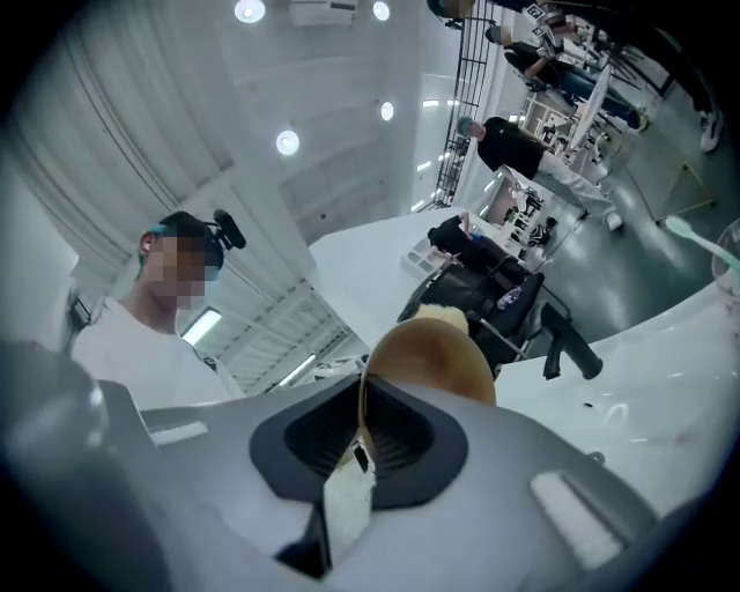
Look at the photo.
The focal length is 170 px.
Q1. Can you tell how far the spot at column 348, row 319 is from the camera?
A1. About 2.29 meters

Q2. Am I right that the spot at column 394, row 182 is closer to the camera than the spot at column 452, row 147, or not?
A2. No

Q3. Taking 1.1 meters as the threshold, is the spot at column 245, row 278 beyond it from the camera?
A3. Yes

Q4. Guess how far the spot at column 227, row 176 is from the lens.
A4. About 1.05 meters

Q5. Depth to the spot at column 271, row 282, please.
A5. About 2.48 meters

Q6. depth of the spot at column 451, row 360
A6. About 0.14 meters

